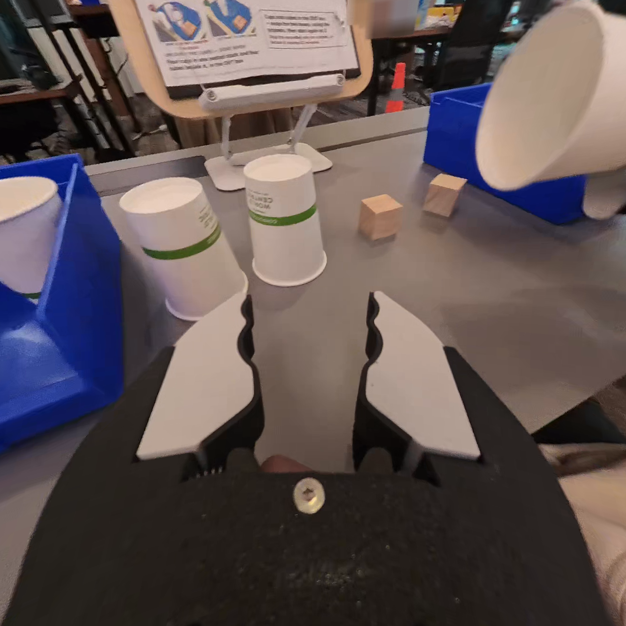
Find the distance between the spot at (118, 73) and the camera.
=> 401.6 cm
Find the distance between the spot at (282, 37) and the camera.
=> 35.7 cm
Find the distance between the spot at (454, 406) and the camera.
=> 7.0 cm
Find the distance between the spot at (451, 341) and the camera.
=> 23.8 cm
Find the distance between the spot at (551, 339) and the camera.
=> 23.5 cm
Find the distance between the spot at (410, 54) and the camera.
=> 398.0 cm
